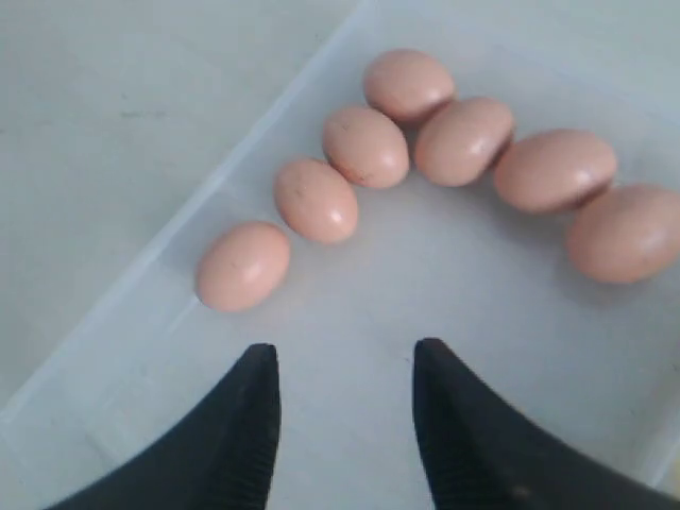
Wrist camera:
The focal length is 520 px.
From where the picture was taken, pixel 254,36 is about 16 in away.
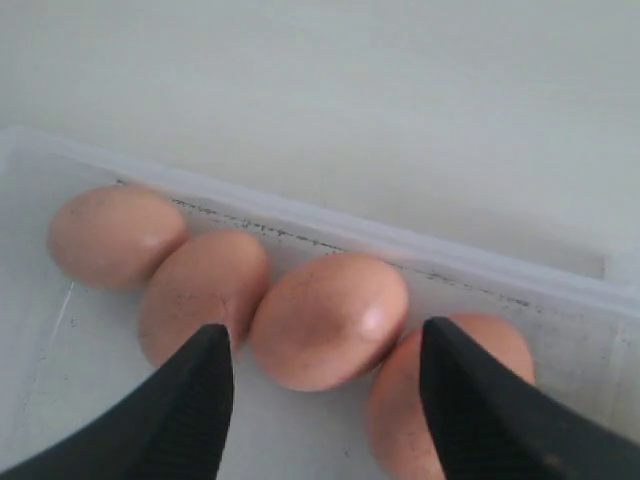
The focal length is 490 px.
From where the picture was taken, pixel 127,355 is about 9 in away.
